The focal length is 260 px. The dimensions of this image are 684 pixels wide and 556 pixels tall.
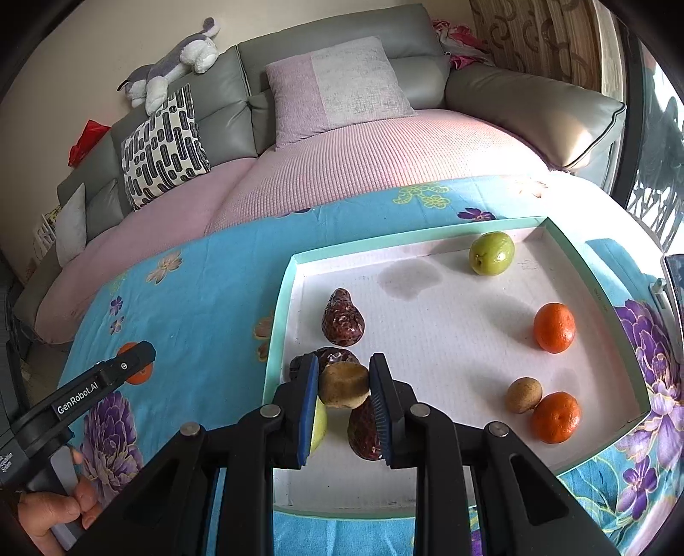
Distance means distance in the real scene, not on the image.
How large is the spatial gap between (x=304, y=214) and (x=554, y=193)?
0.39m

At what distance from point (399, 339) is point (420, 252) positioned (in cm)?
10.1

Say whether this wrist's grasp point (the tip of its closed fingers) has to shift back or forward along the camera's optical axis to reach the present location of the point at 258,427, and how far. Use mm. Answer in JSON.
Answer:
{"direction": "back", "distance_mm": 63}

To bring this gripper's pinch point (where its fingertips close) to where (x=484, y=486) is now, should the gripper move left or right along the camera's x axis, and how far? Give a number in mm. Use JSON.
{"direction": "right", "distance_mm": 38}

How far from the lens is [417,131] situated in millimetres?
471

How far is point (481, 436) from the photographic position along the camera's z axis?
0.07 metres

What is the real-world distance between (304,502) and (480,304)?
8.36 inches

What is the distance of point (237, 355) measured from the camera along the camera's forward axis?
9.47 inches

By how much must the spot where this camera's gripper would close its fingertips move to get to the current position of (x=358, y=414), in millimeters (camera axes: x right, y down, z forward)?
(10, 40, 25)

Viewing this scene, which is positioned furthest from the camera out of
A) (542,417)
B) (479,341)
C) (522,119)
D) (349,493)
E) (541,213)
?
(522,119)

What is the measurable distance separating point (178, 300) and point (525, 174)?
22.85 inches

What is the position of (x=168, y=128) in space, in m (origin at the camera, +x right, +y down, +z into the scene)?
(-0.609, -0.588, 0.637)

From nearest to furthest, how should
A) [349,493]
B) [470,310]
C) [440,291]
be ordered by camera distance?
[349,493] < [470,310] < [440,291]

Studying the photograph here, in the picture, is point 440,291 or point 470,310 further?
point 440,291

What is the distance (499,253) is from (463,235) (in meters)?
0.05

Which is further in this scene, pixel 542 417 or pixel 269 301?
pixel 269 301

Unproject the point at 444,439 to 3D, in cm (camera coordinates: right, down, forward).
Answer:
(2.9, 4.0, 6.0)

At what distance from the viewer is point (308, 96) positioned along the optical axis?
581 mm

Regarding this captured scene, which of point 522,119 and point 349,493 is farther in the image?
point 522,119

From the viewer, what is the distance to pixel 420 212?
0.31 m

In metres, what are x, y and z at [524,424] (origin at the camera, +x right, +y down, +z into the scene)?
(0.130, 0.092, 0.135)

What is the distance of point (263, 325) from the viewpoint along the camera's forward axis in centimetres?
25.8

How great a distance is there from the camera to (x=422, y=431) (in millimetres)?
68

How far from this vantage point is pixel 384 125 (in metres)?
0.54

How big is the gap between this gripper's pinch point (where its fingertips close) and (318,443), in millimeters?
72

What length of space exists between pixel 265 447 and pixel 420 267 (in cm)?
22.6

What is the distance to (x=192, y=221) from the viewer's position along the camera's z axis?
53.0 cm
